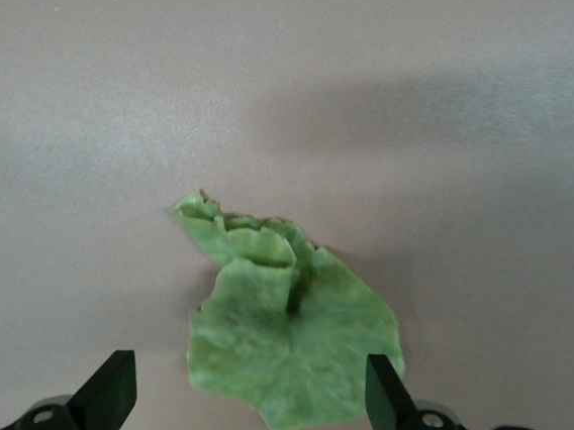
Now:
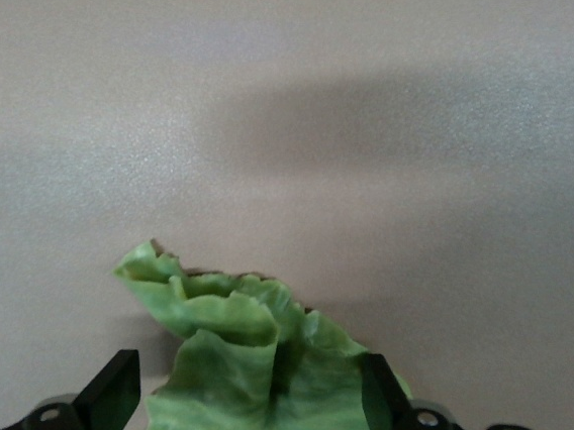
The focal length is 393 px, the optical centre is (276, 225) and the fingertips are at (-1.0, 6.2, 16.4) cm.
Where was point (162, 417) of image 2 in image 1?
[202, 329]
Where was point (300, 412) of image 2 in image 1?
[310, 325]
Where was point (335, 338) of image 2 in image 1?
[337, 270]
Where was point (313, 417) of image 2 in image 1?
[318, 329]
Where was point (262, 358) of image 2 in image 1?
[282, 279]
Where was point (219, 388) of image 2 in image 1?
[249, 303]
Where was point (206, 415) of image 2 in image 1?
[237, 324]
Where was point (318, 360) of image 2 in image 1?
[325, 284]
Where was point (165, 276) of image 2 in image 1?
[210, 216]
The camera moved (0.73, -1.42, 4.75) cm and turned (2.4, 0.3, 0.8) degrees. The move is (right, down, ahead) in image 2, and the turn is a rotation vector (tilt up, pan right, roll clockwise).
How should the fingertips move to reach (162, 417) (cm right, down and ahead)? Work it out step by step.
Match in image 1: (202, 329)
Lens distortion: small
Corrected for the turn = (202, 329) rotated by (-2.4, -0.3, -0.8) degrees = (201, 348)
Shift in y = 348 - 417 = -69 px
Pixels from centre = 348 - 225 = 123 px
Depth = (focal length * move down - pixels from centre * move ahead) / shift = (393 * (-1.42) - 123 * 4.75) / (-69) = (-558.06 - 584.25) / (-69) = -1142.31 / (-69) = 16.6 cm
Right of the camera = (x - centre x) * depth / focal length = (162 - 276) * 16.6 / 393 = -4.8 cm
Down from the camera = (y - centre y) * depth / focal length = (417 - 225) * 16.6 / 393 = 8.1 cm
From the fingertips = (right, down, depth) - fingertips = (-4.8, 8.1, 16.6) - (-1.0, 6.2, 16.4) = (-3.8, 1.9, 0.2) cm
Would closing now pinch that exact spot? no
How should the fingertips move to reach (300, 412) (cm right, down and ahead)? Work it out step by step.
Match in image 1: (310, 325)
Lens distortion: small
Corrected for the turn = (310, 325) rotated by (-2.4, -0.3, -0.8) degrees = (310, 342)
Shift in y = 342 - 412 = -70 px
Pixels from centre = 342 - 225 = 117 px
Depth = (focal length * move down - pixels from centre * move ahead) / shift = (393 * (-1.42) - 117 * 4.75) / (-70) = (-558.06 - 555.75) / (-70) = -1113.81 / (-70) = 15.9 cm
Right of the camera = (x - centre x) * depth / focal length = (300 - 276) * 15.9 / 393 = 1.0 cm
Down from the camera = (y - centre y) * depth / focal length = (412 - 225) * 15.9 / 393 = 7.6 cm
From the fingertips = (right, down, depth) - fingertips = (1.0, 7.6, 15.9) - (-1.0, 6.2, 16.4) = (2.0, 1.4, -0.5) cm
Would closing now pinch that exact spot? maybe
